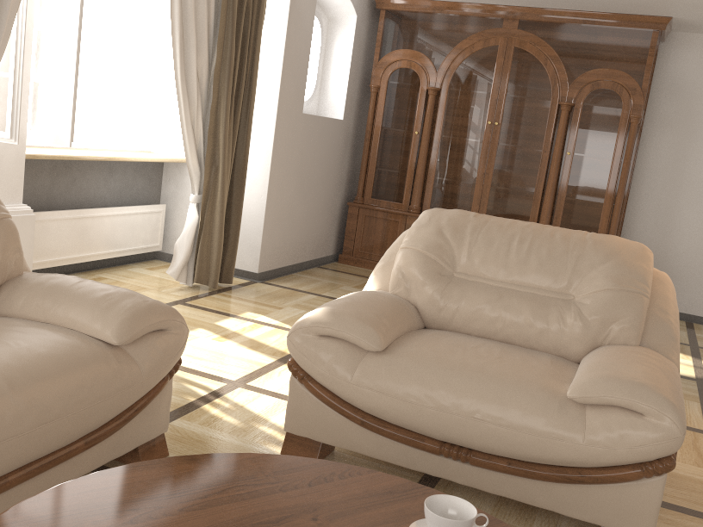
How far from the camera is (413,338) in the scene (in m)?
2.71

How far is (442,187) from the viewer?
6454 mm

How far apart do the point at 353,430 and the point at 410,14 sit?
4.64m

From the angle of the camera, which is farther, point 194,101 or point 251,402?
point 194,101

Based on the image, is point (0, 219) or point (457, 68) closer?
point (0, 219)

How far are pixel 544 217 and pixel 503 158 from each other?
0.59m

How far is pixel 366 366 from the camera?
256 centimetres

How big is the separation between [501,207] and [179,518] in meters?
5.17

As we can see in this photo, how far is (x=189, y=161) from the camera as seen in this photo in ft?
15.9

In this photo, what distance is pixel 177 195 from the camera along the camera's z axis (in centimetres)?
574

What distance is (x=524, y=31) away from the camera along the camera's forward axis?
6.07 m

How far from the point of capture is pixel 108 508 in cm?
146

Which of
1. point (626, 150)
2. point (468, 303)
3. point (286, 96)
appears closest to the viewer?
point (468, 303)

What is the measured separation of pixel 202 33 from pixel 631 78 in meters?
3.25

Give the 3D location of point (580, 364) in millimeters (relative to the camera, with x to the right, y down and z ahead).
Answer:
(791, 350, 2647)

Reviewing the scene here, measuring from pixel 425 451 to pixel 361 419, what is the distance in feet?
0.78

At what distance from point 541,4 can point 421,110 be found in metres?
1.25

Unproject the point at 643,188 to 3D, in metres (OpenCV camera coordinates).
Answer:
(2.43, -0.63, 6.40)

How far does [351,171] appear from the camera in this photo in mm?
6889

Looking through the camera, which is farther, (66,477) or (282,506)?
(66,477)

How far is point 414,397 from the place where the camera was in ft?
8.13

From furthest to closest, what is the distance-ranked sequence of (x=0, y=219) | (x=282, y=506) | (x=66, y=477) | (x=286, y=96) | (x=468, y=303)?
(x=286, y=96) → (x=468, y=303) → (x=0, y=219) → (x=66, y=477) → (x=282, y=506)

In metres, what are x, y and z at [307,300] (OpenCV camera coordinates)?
(-0.29, 0.25, 5.17)
